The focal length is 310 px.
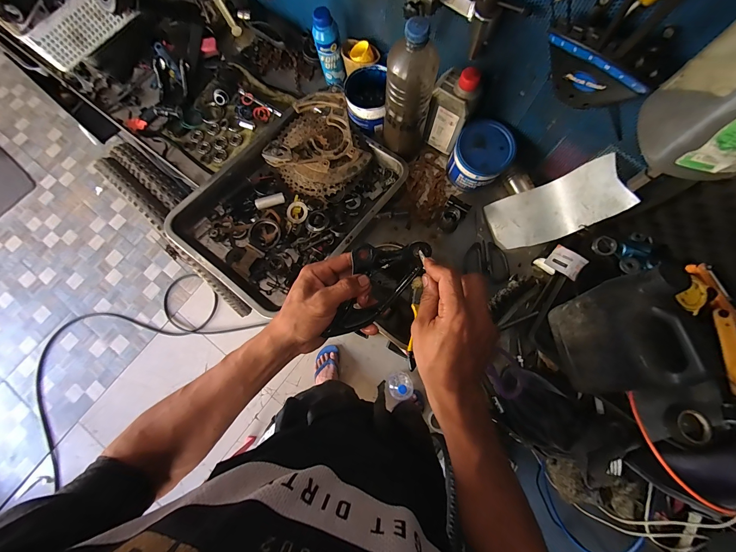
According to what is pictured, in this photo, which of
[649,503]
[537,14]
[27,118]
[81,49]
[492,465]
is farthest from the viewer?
[27,118]

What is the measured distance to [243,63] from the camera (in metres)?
0.71

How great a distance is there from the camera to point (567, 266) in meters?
0.55

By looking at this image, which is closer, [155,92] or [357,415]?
[357,415]

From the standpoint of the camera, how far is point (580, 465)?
0.48m

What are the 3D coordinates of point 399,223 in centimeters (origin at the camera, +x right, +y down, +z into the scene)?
(6.4, -10.6, 63.5)

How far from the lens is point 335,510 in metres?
0.28

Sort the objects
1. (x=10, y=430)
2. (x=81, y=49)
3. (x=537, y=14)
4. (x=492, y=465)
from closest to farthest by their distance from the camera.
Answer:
(x=492, y=465) < (x=537, y=14) < (x=81, y=49) < (x=10, y=430)

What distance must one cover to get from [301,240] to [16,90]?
7.664ft

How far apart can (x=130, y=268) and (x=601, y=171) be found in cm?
183.9

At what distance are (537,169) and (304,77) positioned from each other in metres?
0.54

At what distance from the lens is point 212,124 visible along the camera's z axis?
68.7cm

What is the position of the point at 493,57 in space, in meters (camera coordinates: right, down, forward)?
(0.194, -0.337, 0.485)

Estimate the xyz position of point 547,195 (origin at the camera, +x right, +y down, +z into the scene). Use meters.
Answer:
(0.332, -0.149, 0.578)

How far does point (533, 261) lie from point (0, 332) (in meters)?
2.22

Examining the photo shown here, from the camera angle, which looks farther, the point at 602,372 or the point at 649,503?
the point at 649,503

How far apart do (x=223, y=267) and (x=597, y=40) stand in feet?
2.02

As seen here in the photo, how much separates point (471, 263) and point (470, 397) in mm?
340

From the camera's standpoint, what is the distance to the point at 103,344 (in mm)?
1430

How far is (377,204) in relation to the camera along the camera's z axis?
583 millimetres

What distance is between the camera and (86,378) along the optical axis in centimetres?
139.4

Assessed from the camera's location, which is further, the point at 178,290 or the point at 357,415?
the point at 178,290

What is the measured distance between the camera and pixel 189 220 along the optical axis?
1.934 feet
